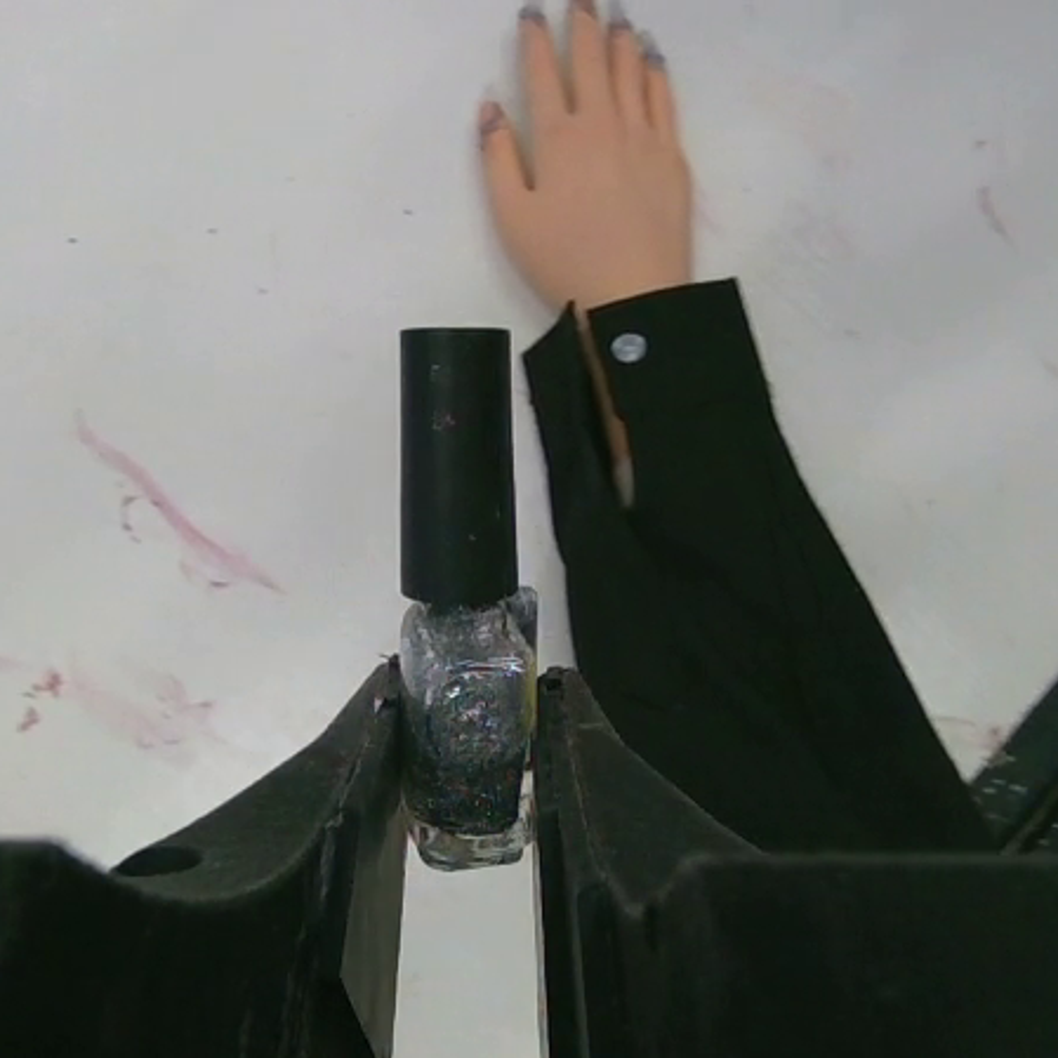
1. What size is the black cap near <455, 368> along its longest edge?
1.4 inches, roughly.
2. gripper aperture needed for the black cap near <455, 368>?
Somewhere near 0.6 inches.
3. Give the depth of the black cap near <455, 368> relative to the camera.
4.6 inches.
